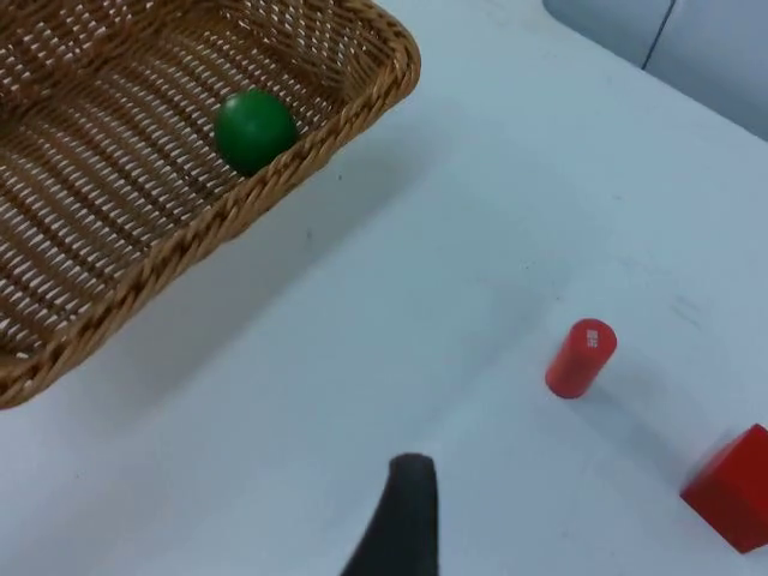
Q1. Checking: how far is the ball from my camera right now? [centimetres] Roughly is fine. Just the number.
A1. 46

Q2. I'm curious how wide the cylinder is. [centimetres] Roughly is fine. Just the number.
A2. 3

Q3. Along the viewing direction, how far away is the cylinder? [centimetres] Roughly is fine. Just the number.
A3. 45

